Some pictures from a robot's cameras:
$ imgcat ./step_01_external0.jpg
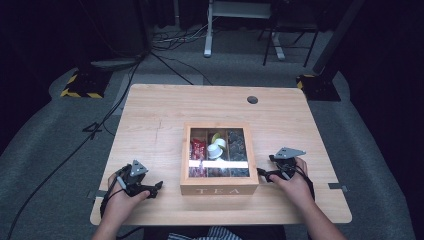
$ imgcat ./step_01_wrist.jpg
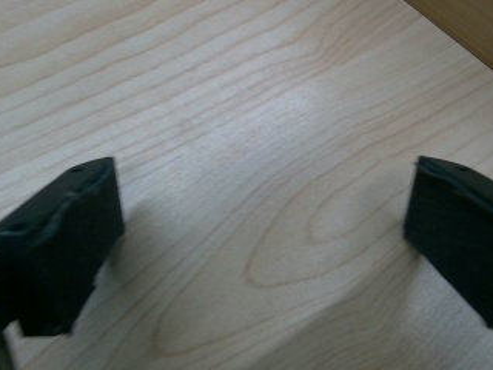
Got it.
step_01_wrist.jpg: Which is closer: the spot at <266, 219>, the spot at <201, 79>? the spot at <266, 219>
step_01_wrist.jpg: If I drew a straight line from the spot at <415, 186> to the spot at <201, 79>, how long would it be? 0.079 m
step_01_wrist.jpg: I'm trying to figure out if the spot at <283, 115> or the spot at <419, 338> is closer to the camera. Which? the spot at <419, 338>
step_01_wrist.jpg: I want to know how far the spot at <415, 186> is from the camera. 0.085 m
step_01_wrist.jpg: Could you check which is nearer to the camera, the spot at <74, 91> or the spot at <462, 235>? the spot at <462, 235>
